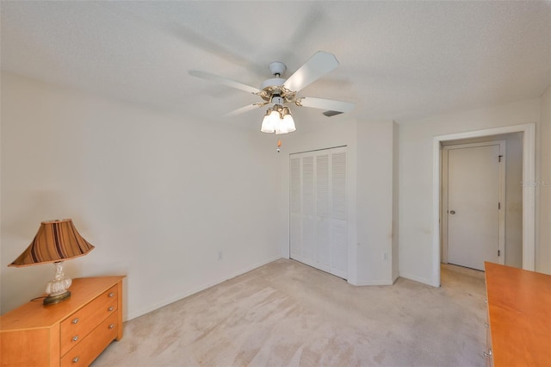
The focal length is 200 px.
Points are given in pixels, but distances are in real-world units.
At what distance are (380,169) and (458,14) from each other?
6.53 ft

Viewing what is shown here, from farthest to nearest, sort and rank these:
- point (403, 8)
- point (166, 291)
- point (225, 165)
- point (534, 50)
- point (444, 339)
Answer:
point (225, 165)
point (166, 291)
point (444, 339)
point (534, 50)
point (403, 8)

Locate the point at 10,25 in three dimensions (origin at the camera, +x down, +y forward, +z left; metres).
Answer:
(-0.88, 1.13, 1.47)

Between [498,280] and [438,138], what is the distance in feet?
6.25

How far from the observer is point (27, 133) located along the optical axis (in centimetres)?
167

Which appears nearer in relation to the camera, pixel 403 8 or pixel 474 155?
pixel 403 8

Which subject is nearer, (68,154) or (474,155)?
(68,154)

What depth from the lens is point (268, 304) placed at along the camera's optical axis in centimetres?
238

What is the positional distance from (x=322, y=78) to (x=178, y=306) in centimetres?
283

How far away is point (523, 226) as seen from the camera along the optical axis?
7.16ft

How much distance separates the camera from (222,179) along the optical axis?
2.97m

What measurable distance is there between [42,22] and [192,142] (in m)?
1.59

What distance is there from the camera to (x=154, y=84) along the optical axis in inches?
70.7

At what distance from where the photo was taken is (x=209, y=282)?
279cm

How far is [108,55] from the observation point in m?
1.39

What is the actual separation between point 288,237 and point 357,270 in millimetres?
1351

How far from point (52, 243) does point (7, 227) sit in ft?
1.70

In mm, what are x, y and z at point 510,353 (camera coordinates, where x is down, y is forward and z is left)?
(670, 801, -925)

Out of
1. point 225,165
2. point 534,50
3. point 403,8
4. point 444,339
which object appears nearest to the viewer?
point 403,8

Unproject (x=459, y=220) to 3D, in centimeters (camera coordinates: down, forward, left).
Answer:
(61, 341, -308)

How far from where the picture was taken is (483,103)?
223cm

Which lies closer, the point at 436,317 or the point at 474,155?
the point at 436,317

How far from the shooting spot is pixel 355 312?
2223mm
